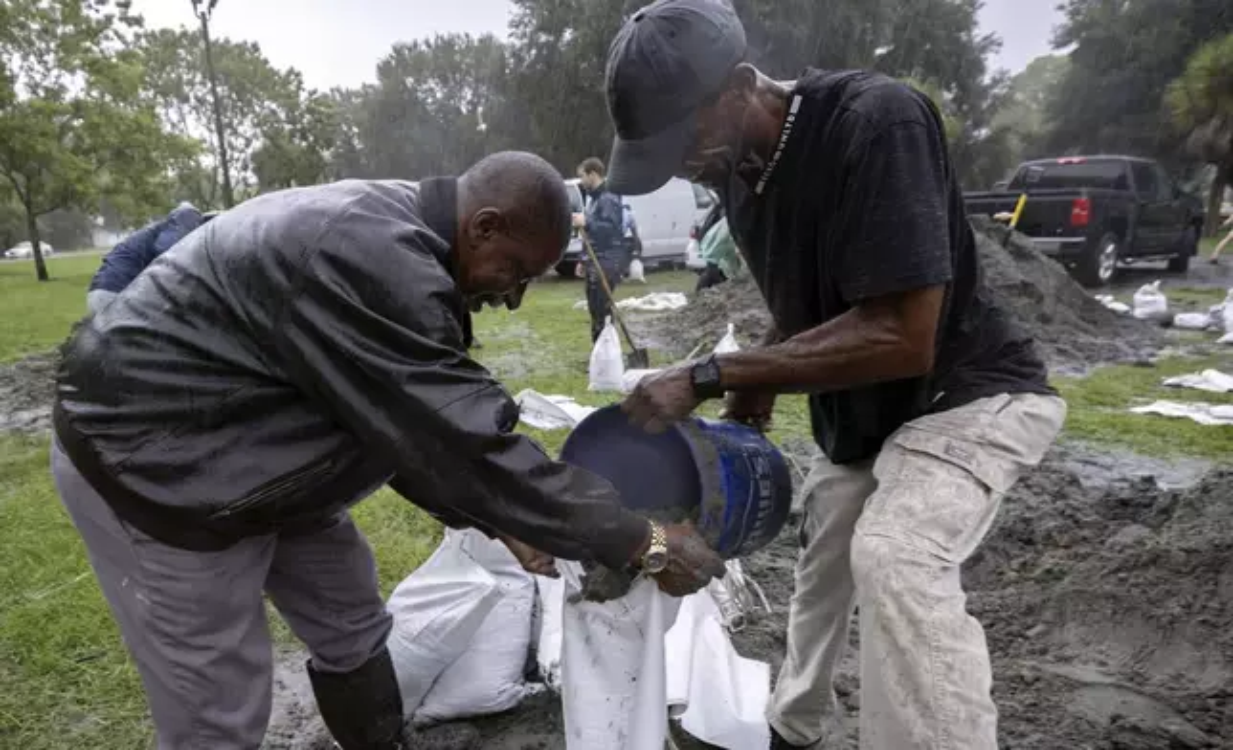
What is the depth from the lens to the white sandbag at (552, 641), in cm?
257.4
